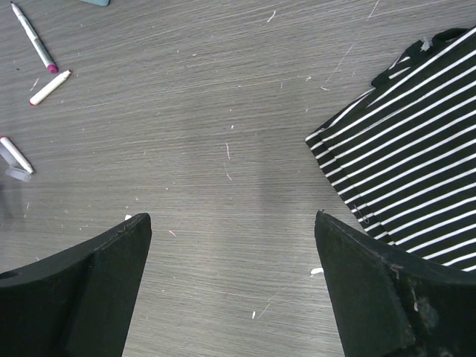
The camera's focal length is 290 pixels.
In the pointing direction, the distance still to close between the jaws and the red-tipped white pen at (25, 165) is 19.9 cm.
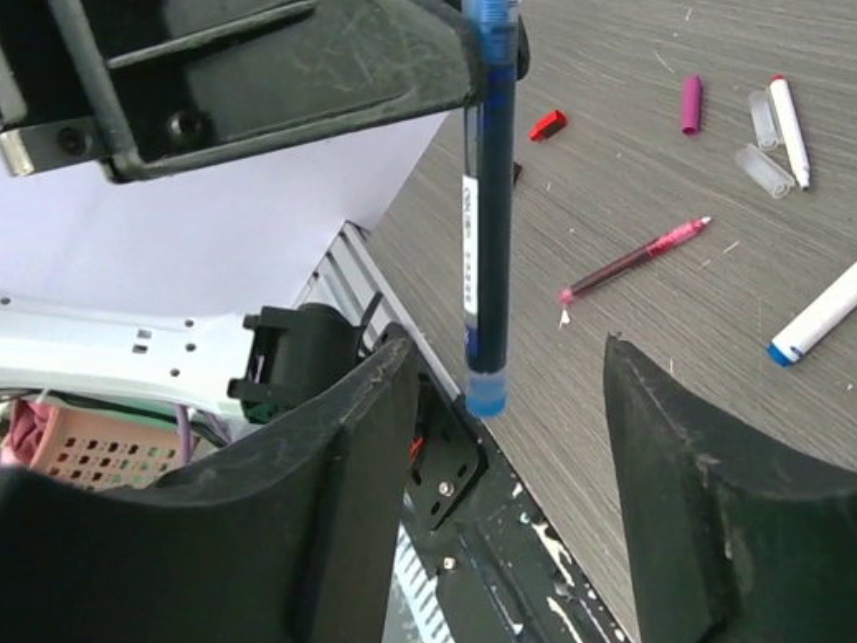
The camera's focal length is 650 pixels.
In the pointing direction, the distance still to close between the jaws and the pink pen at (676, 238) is 19.5 cm.
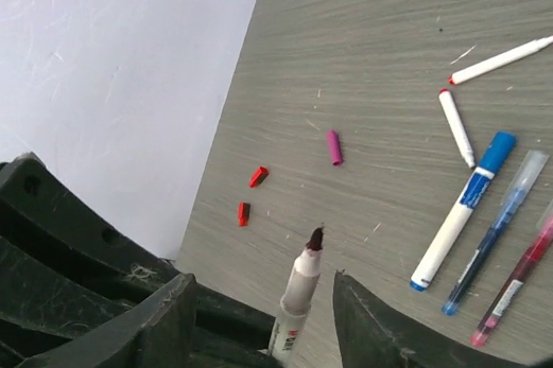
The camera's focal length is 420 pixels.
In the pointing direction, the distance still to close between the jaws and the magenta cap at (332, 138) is 30.3 cm.
